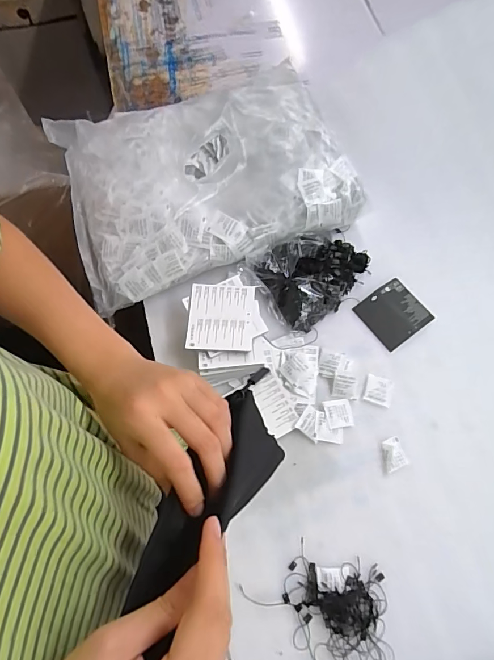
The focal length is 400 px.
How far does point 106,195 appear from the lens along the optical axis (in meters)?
0.63

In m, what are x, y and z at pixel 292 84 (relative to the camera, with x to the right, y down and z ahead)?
(0.084, -0.443, 0.725)

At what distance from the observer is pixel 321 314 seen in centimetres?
62.0

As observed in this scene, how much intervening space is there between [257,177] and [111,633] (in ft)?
2.00

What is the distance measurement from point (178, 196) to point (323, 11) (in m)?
0.82

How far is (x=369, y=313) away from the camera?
2.051 feet

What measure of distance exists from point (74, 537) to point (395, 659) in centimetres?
43.5

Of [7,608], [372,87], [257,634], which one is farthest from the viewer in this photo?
[372,87]

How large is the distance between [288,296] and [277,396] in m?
0.15

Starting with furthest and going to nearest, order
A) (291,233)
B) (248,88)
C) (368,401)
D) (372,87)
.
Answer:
(372,87) → (248,88) → (291,233) → (368,401)

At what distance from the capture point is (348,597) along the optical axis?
478 millimetres

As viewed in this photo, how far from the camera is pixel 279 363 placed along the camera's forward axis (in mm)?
594

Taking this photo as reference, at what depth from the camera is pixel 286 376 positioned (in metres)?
0.58

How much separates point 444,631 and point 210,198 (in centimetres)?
65.2

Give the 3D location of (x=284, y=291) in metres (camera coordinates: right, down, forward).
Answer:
(0.058, -0.059, 0.606)

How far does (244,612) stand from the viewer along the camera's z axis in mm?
475

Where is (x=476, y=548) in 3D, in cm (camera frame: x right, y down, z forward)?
(29.8, 28.2, 50.8)

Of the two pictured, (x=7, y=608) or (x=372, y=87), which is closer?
(x=7, y=608)

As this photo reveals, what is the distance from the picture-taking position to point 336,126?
2.984 feet

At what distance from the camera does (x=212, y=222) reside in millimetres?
609

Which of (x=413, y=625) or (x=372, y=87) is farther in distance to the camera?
(x=372, y=87)

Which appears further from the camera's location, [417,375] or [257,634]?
[417,375]

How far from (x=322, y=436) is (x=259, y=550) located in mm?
164
